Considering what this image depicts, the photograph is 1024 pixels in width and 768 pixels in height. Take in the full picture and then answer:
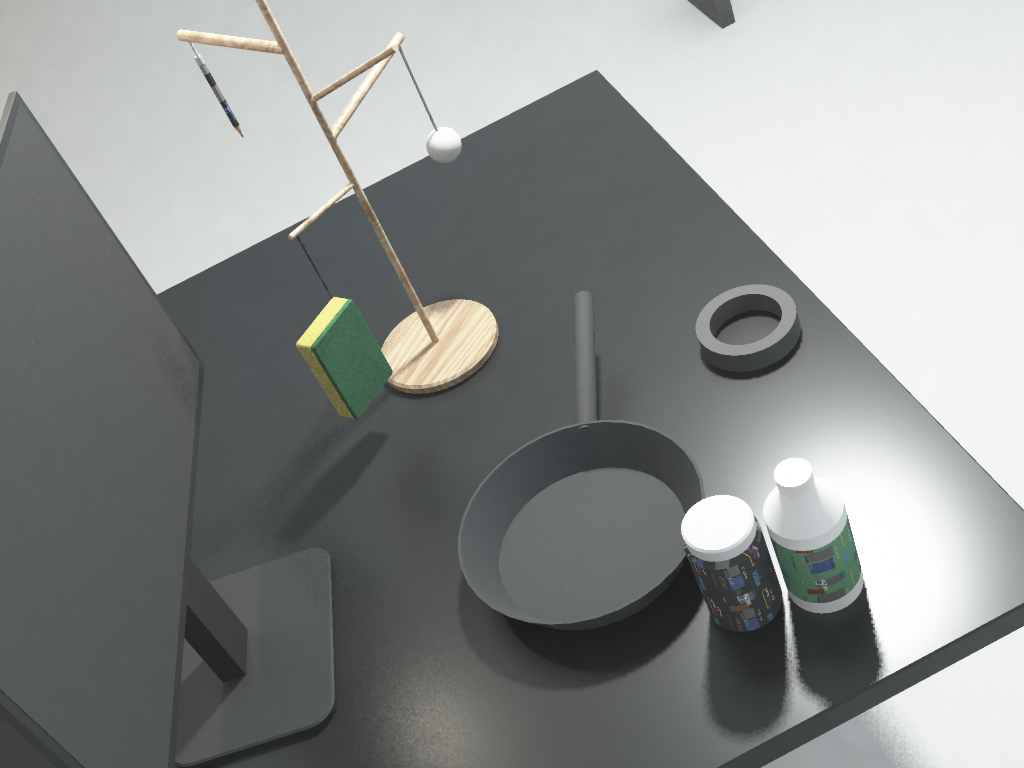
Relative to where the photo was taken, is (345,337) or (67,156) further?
(67,156)

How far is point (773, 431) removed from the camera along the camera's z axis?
1.302 m

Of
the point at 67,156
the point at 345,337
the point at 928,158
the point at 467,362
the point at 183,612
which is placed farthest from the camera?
the point at 67,156

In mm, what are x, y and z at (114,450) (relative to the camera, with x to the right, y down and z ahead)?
(-343, 57, 1156)

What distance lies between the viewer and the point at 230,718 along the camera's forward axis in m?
1.264

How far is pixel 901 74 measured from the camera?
280.8 cm

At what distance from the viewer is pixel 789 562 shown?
1105 mm

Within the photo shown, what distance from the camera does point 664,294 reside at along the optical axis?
4.909ft

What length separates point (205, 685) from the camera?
130.4 cm

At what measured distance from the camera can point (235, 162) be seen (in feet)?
11.497

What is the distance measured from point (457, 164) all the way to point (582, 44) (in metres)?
1.621

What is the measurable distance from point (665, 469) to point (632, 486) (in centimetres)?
3.9

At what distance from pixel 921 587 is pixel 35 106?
3.716 m

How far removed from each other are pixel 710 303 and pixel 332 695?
22.10 inches

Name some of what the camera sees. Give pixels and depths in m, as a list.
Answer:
- sponge [345,357]: 1.391 m
- jar [731,563]: 1.086 m

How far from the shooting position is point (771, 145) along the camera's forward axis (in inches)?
109.70

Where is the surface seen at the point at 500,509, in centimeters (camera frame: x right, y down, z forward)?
(-1.1, 12.4, 132.4)

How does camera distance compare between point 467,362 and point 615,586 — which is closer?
point 615,586
